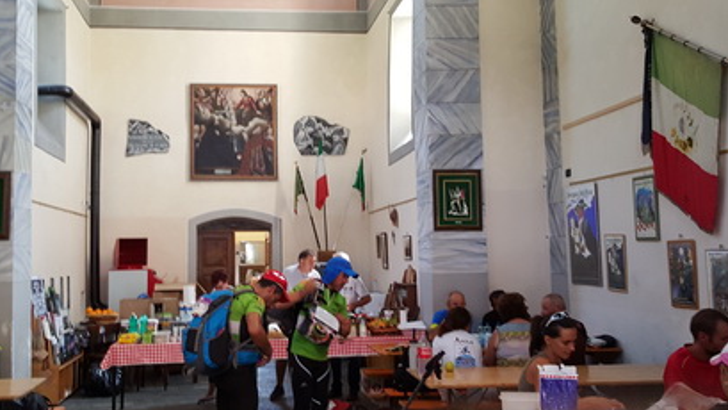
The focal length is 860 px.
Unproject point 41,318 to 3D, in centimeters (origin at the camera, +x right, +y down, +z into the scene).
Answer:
(-404, 142, 1068)

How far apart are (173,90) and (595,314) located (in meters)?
9.19

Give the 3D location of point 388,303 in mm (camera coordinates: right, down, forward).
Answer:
(352, 1413, 12469)

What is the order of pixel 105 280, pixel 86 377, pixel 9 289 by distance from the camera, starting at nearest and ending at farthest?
pixel 9 289 < pixel 86 377 < pixel 105 280

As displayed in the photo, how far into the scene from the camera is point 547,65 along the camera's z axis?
10699 millimetres

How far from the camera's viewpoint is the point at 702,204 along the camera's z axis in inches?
288

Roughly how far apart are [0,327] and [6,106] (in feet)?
8.08

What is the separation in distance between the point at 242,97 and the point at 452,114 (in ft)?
21.0

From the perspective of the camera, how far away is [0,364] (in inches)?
367

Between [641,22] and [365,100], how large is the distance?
8.56m

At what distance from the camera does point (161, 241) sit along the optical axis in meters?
15.6

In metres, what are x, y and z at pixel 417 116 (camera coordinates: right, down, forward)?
(0.68, -1.13, 11.04)

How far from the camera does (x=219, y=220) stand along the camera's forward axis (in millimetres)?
15914

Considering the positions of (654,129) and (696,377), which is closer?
(696,377)

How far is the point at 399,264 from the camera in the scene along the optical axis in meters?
13.5

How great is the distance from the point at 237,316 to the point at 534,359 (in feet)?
6.79

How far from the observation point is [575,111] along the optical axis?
32.9ft

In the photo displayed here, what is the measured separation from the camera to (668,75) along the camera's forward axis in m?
7.76

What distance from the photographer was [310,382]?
7245mm

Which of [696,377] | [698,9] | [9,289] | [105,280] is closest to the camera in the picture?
[696,377]

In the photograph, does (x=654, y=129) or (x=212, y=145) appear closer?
(x=654, y=129)

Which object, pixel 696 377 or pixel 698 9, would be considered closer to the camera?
pixel 696 377

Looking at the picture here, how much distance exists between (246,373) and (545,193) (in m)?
5.71
